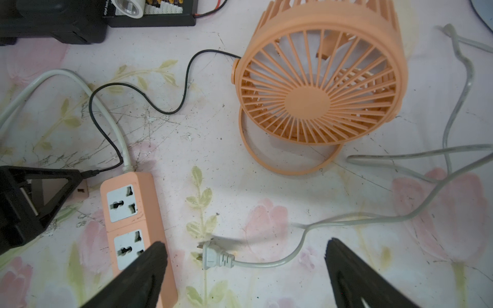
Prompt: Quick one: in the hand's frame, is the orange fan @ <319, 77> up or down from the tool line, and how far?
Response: 7.6 cm up

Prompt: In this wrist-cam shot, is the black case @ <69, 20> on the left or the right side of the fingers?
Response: left

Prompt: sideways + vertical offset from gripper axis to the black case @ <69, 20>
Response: 23.7 cm left and 13.0 cm up

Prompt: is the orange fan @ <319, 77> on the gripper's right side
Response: yes

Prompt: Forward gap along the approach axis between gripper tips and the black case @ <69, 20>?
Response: 21.4 cm

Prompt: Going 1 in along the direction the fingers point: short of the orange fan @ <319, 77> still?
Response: yes

